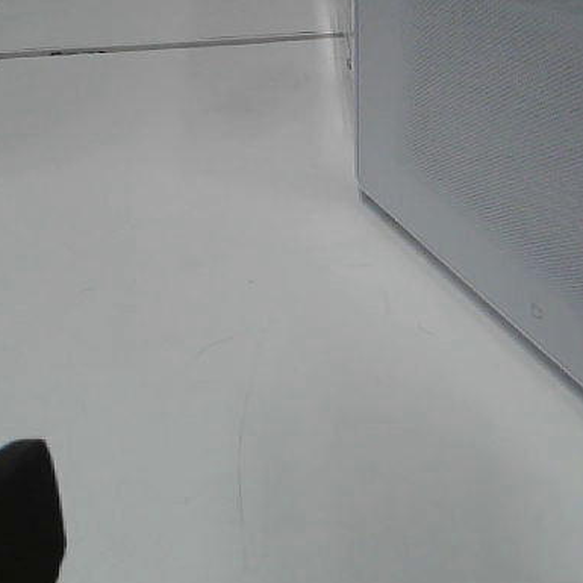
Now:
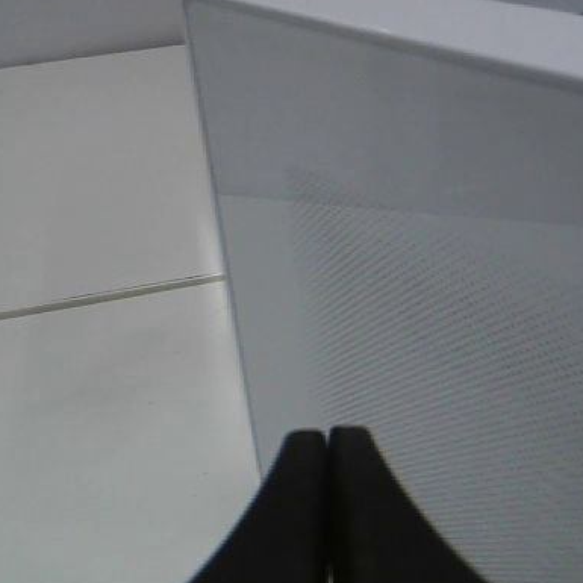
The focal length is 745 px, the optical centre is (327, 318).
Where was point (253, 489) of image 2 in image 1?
[348, 179]
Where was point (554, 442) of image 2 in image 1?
[537, 97]
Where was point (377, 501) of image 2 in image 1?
on the gripper
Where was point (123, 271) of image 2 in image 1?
[256, 22]
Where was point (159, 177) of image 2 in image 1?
out of view
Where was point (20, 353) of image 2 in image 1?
[180, 75]
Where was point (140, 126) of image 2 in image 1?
out of view
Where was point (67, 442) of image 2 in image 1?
[219, 137]
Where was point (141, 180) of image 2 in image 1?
out of view
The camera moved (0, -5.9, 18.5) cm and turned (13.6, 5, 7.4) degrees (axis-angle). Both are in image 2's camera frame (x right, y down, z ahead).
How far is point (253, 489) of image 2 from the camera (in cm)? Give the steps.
Match in image 1: (348, 179)
Lens distortion: small
With the camera's turn undone = (348, 179) rotated by (-13.6, -5, -7.4) degrees = (276, 360)
Parallax in y = 360 - 489 = -129 px
Pixels from centre = 360 - 318 = 42 px
Depth = (focal length × move down - pixels from centre × move ahead) / parallax = (745 × (-5.9) - 42 × 18.5) / (-129) = (-4395.5 - 777) / (-129) = -5172.5 / (-129) = 40.1 cm
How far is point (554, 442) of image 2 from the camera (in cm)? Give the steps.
Match in image 1: (537, 97)
Lens distortion: small
With the camera's turn undone = (537, 97) rotated by (-13.6, -5, -7.4) degrees = (444, 263)
Parallax in y = 263 - 442 = -179 px
Pixels from centre = 263 - 318 = -55 px
Depth = (focal length × move down - pixels from centre × move ahead) / parallax = (745 × (-5.9) - (-55) × 18.5) / (-179) = (-4395.5 - (-1017.5)) / (-179) = -3378 / (-179) = 18.9 cm
